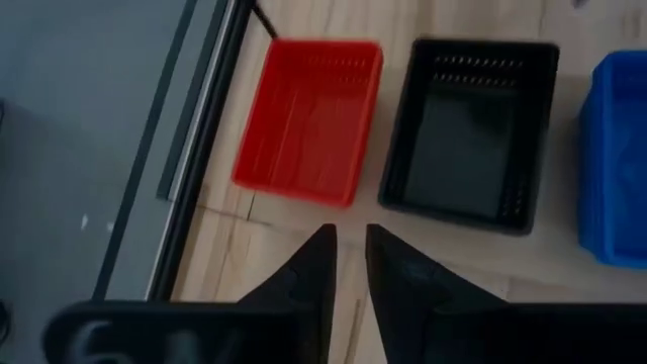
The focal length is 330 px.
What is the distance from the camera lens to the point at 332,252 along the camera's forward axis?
8.3 cm

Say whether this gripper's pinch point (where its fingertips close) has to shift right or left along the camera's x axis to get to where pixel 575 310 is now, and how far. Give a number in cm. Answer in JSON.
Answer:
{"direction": "right", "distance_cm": 1.7}

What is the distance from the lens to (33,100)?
1.91 m

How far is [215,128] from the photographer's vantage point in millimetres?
467

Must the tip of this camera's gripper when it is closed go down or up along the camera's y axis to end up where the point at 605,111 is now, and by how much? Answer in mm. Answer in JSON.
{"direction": "up", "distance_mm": 73}

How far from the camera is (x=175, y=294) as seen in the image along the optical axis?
427 millimetres

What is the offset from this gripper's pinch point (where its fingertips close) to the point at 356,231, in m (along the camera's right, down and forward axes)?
(0.022, 0.028, 0.229)

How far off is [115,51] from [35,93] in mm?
577

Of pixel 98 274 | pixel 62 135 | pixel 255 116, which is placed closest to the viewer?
pixel 255 116

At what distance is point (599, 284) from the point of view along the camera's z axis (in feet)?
0.90

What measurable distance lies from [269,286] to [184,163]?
42.9cm

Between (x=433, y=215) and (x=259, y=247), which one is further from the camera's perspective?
(x=259, y=247)

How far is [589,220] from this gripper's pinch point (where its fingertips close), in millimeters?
232

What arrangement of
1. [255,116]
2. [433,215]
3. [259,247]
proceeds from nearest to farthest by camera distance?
1. [433,215]
2. [255,116]
3. [259,247]

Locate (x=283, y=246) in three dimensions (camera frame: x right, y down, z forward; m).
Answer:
(-0.051, 0.074, 0.400)

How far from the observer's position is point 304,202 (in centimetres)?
36.1

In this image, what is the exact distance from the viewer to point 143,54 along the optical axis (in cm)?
177.5

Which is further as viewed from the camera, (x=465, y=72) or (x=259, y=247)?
(x=259, y=247)

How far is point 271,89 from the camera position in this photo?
335mm

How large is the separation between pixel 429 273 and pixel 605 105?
25.7 cm

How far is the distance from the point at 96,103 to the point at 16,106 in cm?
61.2

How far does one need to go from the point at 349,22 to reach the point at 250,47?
5.94 inches

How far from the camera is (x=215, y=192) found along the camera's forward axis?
447mm

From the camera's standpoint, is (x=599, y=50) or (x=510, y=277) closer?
(x=510, y=277)

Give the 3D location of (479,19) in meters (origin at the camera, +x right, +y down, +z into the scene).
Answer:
(0.189, -0.203, 0.398)

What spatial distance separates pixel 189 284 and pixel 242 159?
0.22m

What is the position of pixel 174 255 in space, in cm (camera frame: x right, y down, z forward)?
(-19.8, 9.1, 42.6)
